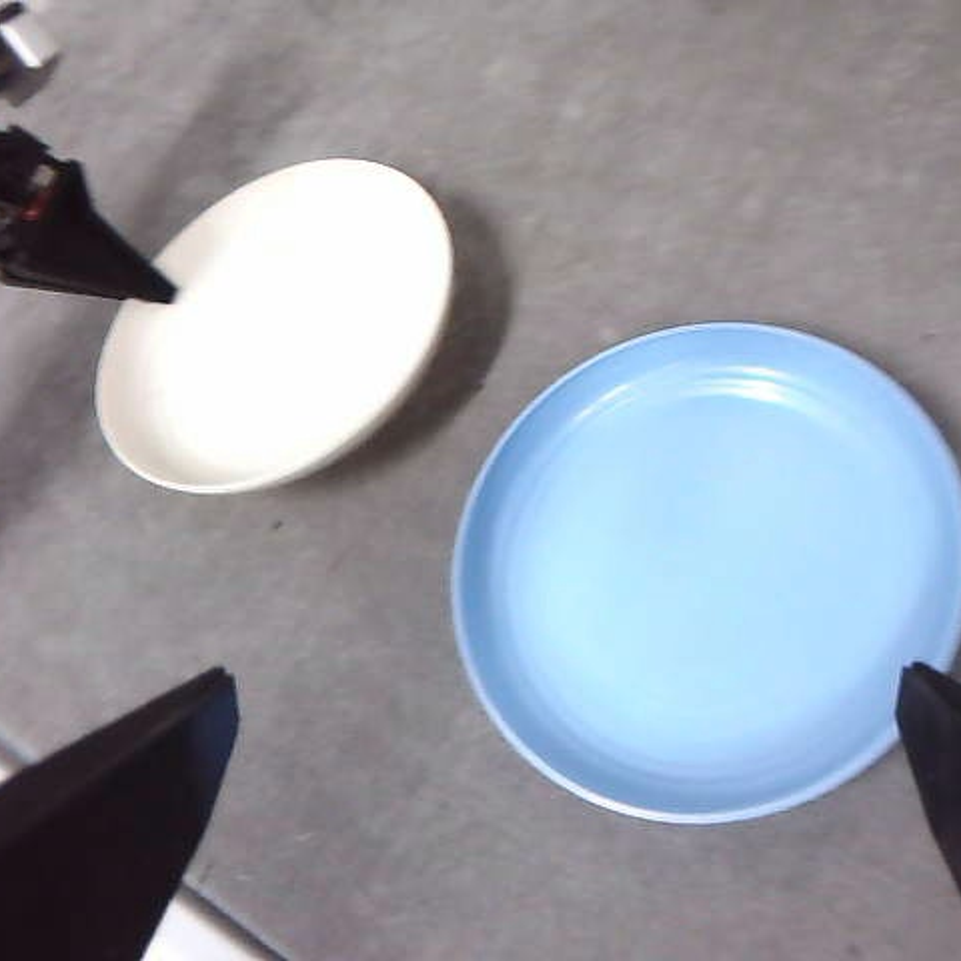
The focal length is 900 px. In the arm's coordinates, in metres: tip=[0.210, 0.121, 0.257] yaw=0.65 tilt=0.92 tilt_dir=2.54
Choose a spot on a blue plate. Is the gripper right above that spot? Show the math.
Blue plate: pixel (717, 531)
Where the gripper would land: (815, 858)
Offset right in the picture ~ -0.022 m
Offset up in the picture ~ 0.123 m
Picture right, in the arm's axes = (cos(yaw), sin(yaw)) = (cos(0.65), sin(0.65)) = (0.796, 0.605)
Picture up, in the arm's axes = (-sin(yaw), cos(yaw)) = (-0.605, 0.796)
Move = offset right * picture right + offset up * picture up = -0.022 * (0.796, 0.605) + 0.123 * (-0.605, 0.796) = (-0.092, 0.085) m
New position = tip + move = (0.210, 0.121) + (-0.092, 0.085) = (0.118, 0.206) m
Length of the move = sqrt((-0.092)**2 + 0.085**2) = 0.125 m
Lined up (within 0.02 m)? 0.125 >= 0.02, so no
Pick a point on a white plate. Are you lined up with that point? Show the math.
White plate: pixel (299, 331)
Where the gripper would land: (815, 858)
Offset right in the picture ~ -0.235 m
Offset up in the picture ~ 0.264 m
Picture right, in the arm's axes = (cos(yaw), sin(yaw)) = (cos(0.65), sin(0.65)) = (0.796, 0.605)
Picture up, in the arm's axes = (-sin(yaw), cos(yaw)) = (-0.605, 0.796)
Move = offset right * picture right + offset up * picture up = -0.235 * (0.796, 0.605) + 0.264 * (-0.605, 0.796) = (-0.347, 0.068) m
New position = tip + move = (0.210, 0.121) + (-0.347, 0.068) = (-0.137, 0.189) m
Length of the move = sqrt((-0.347)**2 + 0.068**2) = 0.354 m
Lined up (within 0.02 m)? 0.354 >= 0.02, so no
